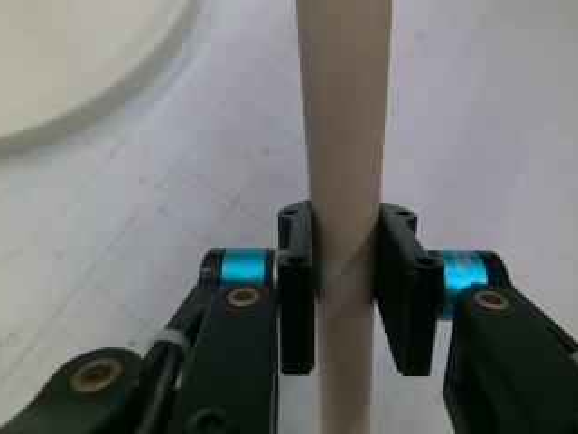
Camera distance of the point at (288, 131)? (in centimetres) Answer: Approximately 17.4 centimetres.
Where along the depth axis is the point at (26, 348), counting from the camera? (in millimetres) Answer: Approximately 151 millimetres.
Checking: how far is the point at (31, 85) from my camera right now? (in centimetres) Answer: Approximately 16.6 centimetres.
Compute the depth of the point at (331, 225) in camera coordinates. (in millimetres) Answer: Approximately 83 millimetres.
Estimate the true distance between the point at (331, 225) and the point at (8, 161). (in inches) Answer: Approximately 6.1 inches.
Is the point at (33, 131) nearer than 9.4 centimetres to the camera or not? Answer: No.
